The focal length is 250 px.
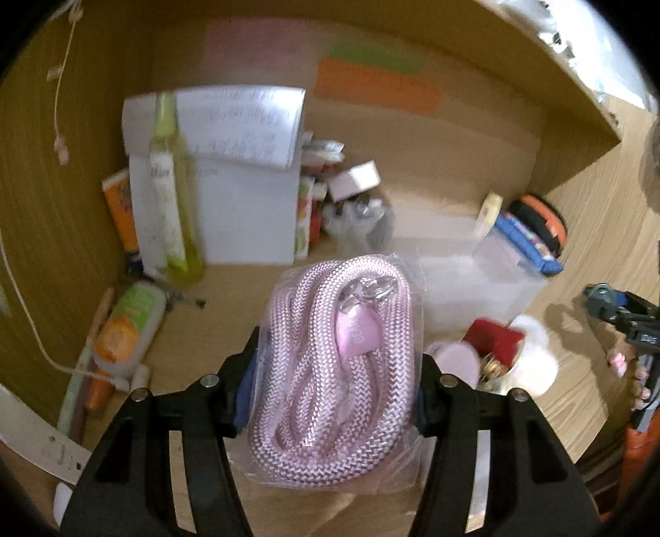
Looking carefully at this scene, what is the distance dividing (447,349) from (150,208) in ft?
1.071

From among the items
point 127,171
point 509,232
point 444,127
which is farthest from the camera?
point 509,232

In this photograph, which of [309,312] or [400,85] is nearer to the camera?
[309,312]

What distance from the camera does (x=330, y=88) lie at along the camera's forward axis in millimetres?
313

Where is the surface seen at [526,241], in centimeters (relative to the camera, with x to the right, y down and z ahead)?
(38.3, -5.0, 38.0)

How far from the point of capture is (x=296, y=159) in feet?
0.827

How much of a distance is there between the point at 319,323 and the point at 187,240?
228mm

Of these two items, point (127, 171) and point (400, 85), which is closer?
point (127, 171)

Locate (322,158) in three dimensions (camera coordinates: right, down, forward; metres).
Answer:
(-0.008, -0.127, 0.276)

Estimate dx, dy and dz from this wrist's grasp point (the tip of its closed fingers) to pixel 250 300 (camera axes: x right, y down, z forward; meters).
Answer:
(-0.088, 0.003, 0.143)

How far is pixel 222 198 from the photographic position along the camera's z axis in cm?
27.0

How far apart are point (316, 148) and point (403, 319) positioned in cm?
26.8

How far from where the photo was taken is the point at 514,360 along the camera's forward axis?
0.179 metres

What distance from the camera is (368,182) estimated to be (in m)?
0.343

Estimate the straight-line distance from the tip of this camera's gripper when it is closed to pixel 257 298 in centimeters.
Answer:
16.9

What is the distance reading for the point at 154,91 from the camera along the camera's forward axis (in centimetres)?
24.9

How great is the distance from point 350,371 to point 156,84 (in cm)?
44.9

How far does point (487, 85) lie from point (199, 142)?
0.492m

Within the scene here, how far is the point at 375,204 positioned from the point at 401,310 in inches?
11.97

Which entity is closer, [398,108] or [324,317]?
[324,317]

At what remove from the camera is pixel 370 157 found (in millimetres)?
392

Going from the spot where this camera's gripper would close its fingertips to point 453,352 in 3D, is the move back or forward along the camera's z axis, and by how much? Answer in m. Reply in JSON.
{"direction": "forward", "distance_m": 0.043}

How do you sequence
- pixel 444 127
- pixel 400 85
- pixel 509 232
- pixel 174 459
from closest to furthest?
pixel 174 459
pixel 400 85
pixel 444 127
pixel 509 232

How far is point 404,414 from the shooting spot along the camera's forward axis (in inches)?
2.96

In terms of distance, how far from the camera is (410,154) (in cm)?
39.6

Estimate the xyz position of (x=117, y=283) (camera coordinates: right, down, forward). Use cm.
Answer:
(-26.5, 2.0, 23.5)

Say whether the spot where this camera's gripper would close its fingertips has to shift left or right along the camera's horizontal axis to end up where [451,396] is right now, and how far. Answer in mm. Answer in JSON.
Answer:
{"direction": "right", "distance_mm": 40}
